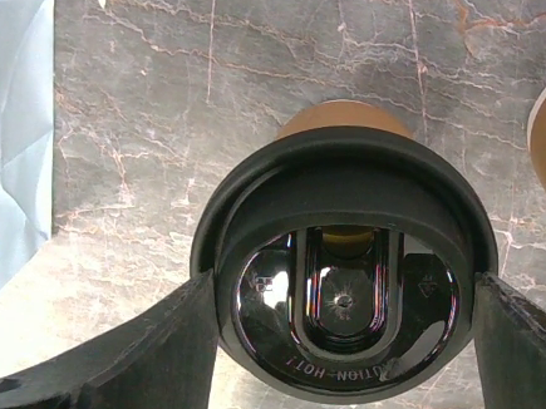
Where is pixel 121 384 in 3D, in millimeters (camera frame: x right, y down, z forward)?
(-23, 28, 87)

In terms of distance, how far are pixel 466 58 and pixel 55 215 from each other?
0.194 metres

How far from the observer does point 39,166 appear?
242 mm

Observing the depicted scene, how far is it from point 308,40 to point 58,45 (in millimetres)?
98

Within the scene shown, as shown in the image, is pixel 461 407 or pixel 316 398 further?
pixel 461 407

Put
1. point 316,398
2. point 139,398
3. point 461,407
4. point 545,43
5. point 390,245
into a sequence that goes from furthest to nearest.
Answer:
1. point 461,407
2. point 545,43
3. point 316,398
4. point 390,245
5. point 139,398

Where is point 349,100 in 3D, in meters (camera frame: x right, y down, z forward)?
(0.032, -0.042, 0.219)

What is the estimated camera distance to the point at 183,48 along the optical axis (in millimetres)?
224

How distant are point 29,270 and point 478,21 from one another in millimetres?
234

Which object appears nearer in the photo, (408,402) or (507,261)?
(507,261)

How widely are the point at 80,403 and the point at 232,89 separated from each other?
0.562ft

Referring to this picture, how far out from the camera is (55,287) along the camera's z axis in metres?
0.282

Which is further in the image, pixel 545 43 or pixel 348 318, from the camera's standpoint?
pixel 545 43

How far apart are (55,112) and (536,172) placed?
0.209m

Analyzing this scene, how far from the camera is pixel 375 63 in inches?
8.57

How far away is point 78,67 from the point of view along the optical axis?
23.2 cm

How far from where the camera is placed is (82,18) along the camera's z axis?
8.82 inches

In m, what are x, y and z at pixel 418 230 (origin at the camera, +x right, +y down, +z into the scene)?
(0.036, 0.006, 0.131)

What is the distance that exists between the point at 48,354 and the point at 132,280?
7.0cm

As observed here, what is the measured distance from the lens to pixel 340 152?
139mm

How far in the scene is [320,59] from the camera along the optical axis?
0.721 ft

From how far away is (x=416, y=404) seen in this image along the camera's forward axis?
0.295 m

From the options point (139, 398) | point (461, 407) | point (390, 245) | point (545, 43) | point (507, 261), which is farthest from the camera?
point (461, 407)
